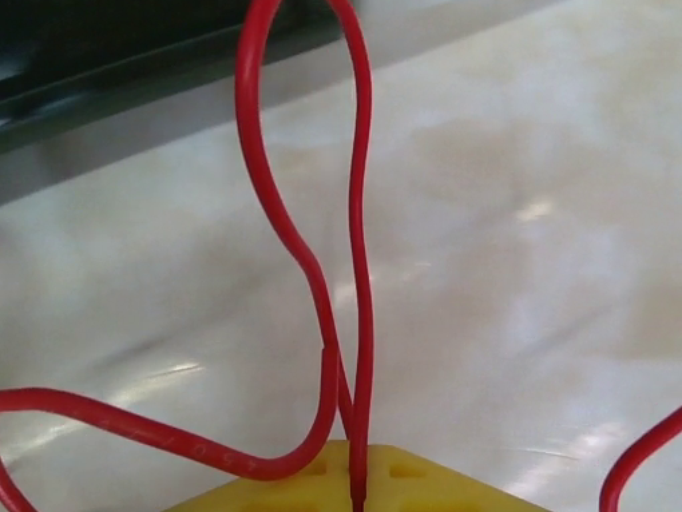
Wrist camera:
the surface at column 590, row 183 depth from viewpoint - 134 millimetres
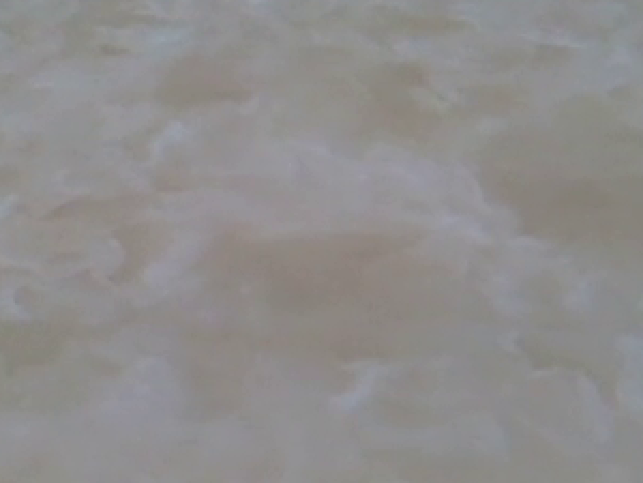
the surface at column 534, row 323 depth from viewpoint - 205 millimetres
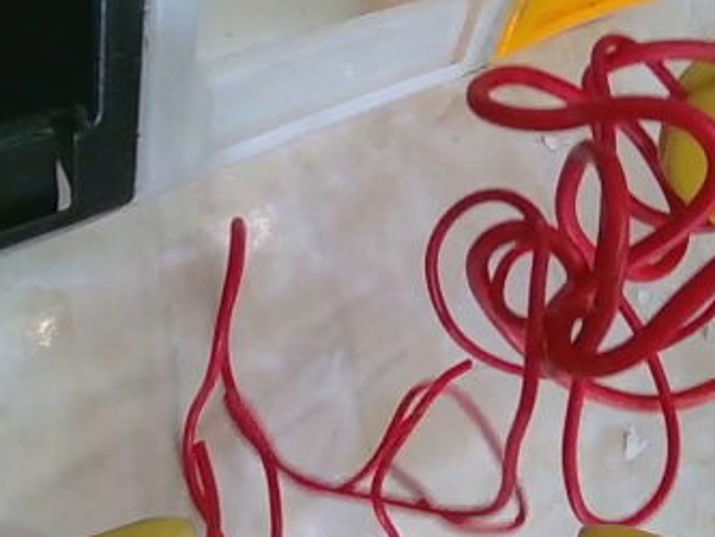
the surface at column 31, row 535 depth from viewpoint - 185 millimetres
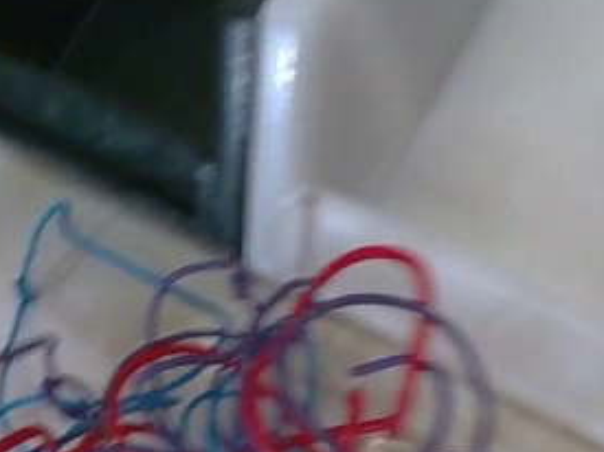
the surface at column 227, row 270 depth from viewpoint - 249 millimetres
